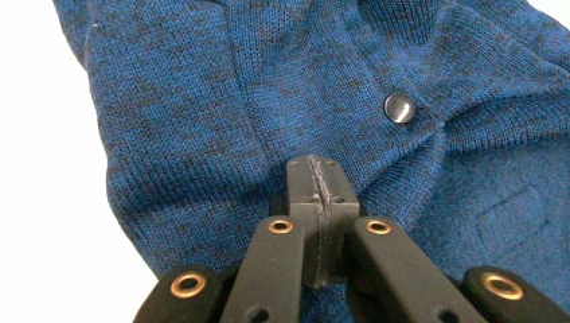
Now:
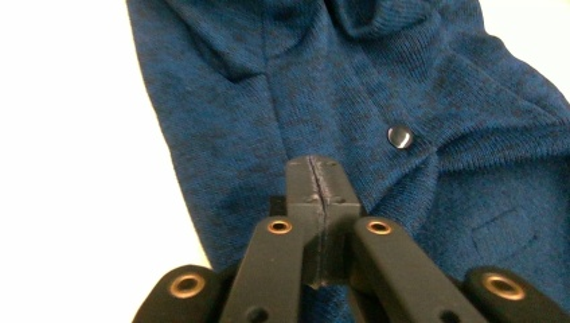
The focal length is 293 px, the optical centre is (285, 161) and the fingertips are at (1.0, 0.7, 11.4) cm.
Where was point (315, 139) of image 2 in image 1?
[287, 105]
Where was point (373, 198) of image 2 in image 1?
[360, 182]
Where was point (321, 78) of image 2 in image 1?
[302, 29]
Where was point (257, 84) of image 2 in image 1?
[210, 17]
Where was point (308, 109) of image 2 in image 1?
[280, 66]
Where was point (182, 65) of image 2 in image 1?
out of view
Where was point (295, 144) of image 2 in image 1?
[261, 111]
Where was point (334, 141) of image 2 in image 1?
[312, 110]
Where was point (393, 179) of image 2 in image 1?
[387, 161]
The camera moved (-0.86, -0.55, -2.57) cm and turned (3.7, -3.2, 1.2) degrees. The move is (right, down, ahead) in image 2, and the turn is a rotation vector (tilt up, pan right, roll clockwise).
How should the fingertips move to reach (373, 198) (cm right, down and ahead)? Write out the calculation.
Same point in image 1: (360, 182)
Lens distortion: small
Without the rotation = (360, 182) rotated by (-3.7, 3.2, -1.2) degrees = (379, 200)
Shift in x = 379 - 373 = 6 px, too small to triangulate
Estimated depth ≈ 11.7 cm
Right of the camera = (x - centre x) * depth / focal length = (373 - 285) * 11.7 / 293 = 3.5 cm
Down from the camera = (y - centre y) * depth / focal length = (198 - 161) * 11.7 / 293 = 1.5 cm
From the fingertips = (right, down, depth) - fingertips = (3.5, 1.5, 11.7) - (1.0, 0.7, 11.4) = (2.5, 0.8, 0.3) cm
Is that point where the fingertips would close? maybe
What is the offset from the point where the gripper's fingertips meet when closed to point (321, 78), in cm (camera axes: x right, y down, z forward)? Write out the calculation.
Same point in image 1: (302, 29)
Lens distortion: small
Without the rotation = (302, 29) rotated by (-3.7, 3.2, -1.2) degrees = (315, 50)
Shift in y = 50 - 78 = -28 px
Pixels from centre = 50 - 161 = -111 px
Depth = (focal length * move down - pixels from centre * move ahead) / shift = (293 * (-0.55) - (-111) * (-2.57)) / (-28) = (-161.15 - 285.27) / (-28) = -446.42 / (-28) = 15.9 cm
Right of the camera = (x - centre x) * depth / focal length = (321 - 285) * 15.9 / 293 = 2.0 cm
Down from the camera = (y - centre y) * depth / focal length = (78 - 161) * 15.9 / 293 = -4.5 cm
From the fingertips = (right, down, depth) - fingertips = (2.0, -4.5, 15.9) - (1.0, 0.7, 11.4) = (1.0, -5.2, 4.5) cm
Is that point where the fingertips would close? no
